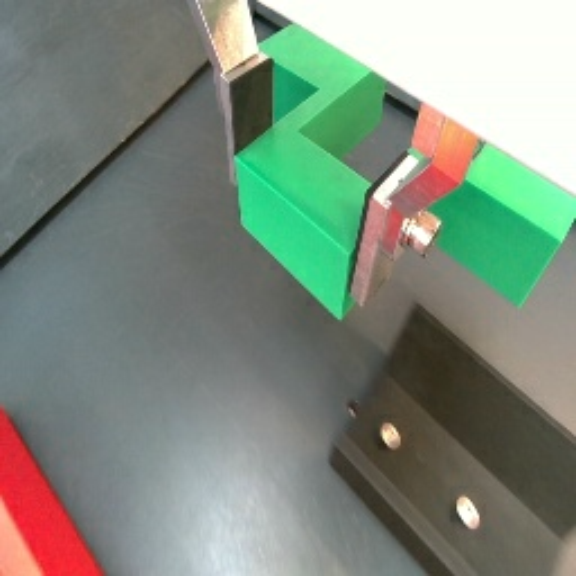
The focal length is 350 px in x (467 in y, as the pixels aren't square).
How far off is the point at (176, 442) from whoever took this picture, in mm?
229 millimetres.
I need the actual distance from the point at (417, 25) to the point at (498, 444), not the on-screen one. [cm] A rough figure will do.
20 centimetres.
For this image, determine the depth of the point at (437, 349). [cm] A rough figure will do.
21 centimetres.
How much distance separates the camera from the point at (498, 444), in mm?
201 millimetres.
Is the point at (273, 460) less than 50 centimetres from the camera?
Yes.
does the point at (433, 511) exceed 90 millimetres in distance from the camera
Yes.
